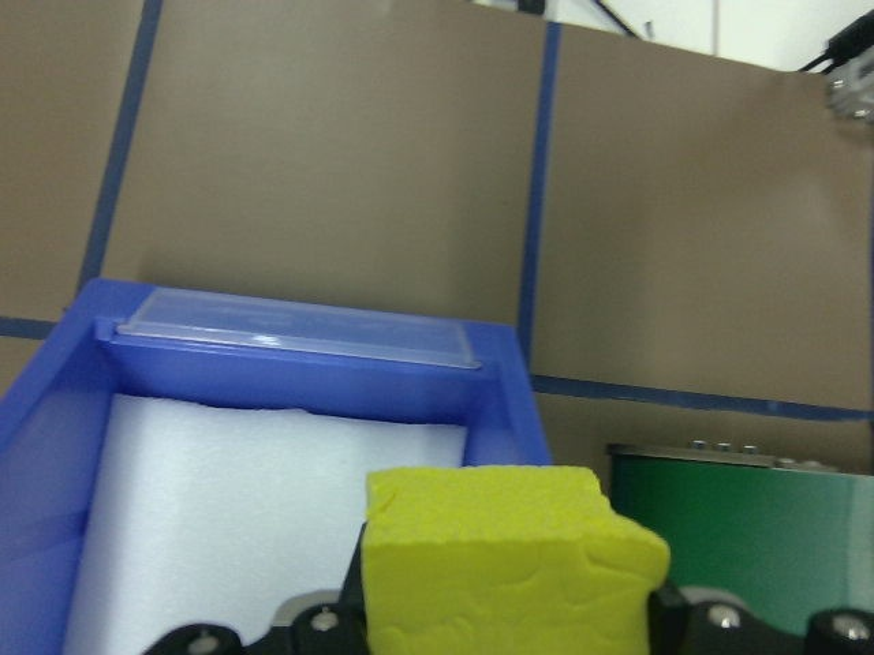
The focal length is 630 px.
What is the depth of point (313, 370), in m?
0.304
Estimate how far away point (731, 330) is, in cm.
43.5
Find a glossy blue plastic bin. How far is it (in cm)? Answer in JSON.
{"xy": [210, 348], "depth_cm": 29.2}
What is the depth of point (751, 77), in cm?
47.6
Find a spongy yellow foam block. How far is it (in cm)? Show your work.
Location: (489, 560)
Endpoints: (362, 560), (668, 560)
Apparent span = 668 - 362 = 306 px
Actual span ≈ 5.7 cm
Depth = focal length * actual span / apparent span = 630 * 5.7 / 306 = 11.7 cm
